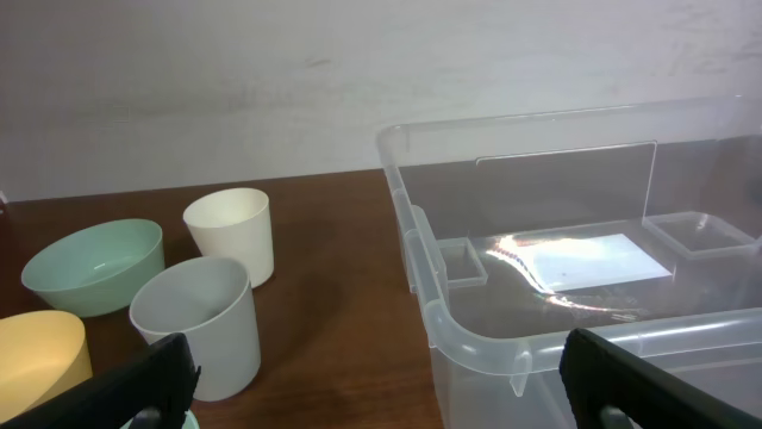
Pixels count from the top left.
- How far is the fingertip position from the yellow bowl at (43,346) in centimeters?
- 34.5 centimetres
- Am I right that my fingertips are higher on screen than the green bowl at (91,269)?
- no
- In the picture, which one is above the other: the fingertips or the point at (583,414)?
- the fingertips
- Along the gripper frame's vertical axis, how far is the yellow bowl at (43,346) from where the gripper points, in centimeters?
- down by 15.3 centimetres
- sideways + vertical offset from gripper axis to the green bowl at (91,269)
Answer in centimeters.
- left by 31.5 centimetres and down by 16.2 centimetres
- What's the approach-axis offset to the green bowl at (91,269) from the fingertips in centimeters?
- 27.3 centimetres
